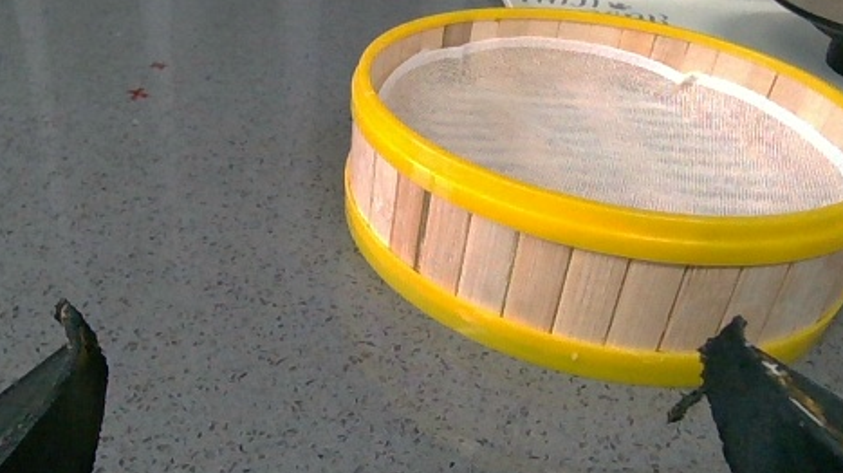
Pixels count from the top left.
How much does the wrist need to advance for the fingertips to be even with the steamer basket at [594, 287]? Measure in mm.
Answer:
About 114mm.
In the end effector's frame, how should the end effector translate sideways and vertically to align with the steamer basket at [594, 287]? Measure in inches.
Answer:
Right 3.0in, then down 2.8in.
